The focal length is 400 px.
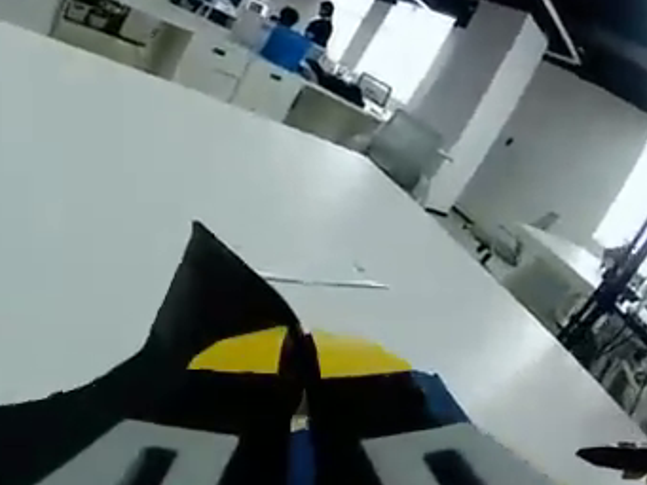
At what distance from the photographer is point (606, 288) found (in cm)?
85.7

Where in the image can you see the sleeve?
[76, 419]

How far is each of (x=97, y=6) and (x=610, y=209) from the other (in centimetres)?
626.9

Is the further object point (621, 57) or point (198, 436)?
point (621, 57)

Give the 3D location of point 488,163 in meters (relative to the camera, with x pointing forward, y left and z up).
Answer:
(4.906, -2.197, 0.957)

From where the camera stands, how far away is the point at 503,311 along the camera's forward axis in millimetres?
708

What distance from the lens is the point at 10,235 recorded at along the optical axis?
0.24 m

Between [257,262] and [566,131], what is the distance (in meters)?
5.08

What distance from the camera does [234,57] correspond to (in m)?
2.02

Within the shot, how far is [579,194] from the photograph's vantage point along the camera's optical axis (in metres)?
4.07

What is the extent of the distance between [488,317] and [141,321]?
0.57 meters

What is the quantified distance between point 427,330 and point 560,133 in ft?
16.15

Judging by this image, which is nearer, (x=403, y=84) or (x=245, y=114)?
(x=245, y=114)

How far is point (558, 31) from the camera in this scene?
3565 millimetres

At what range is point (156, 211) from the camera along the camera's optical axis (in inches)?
15.35

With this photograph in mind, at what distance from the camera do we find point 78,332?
0.23 meters

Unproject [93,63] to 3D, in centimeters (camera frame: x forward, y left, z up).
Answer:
(62.4, 44.7, 33.0)

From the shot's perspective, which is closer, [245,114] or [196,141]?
[196,141]
